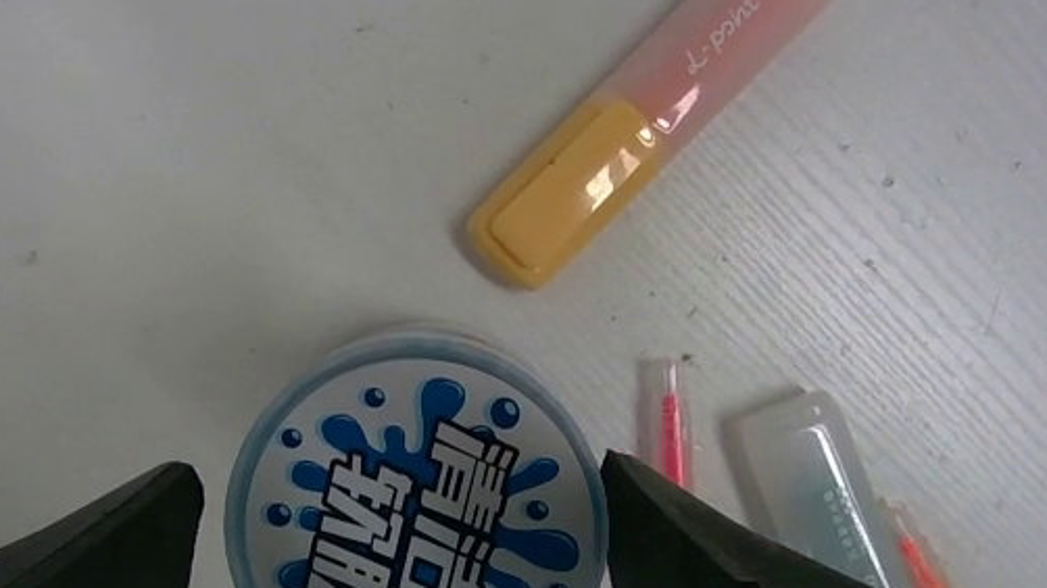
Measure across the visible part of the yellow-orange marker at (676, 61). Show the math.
True size ≈ 2.3 cm
Endpoints: (650, 35), (722, 107)
Apparent size = sqrt((722 - 650)^2 + (107 - 35)^2) = 102 px
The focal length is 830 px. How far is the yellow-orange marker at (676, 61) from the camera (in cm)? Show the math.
Distance from the camera = focal length * true size / apparent size = 830 * 2.3 / 102 = 18.7 cm
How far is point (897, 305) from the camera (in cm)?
19.3
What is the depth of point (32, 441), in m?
0.206
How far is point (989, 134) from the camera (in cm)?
18.9
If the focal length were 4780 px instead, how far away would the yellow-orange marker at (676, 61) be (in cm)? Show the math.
Distance from the camera = focal length * true size / apparent size = 4780 * 2.3 / 102 = 107.8 cm
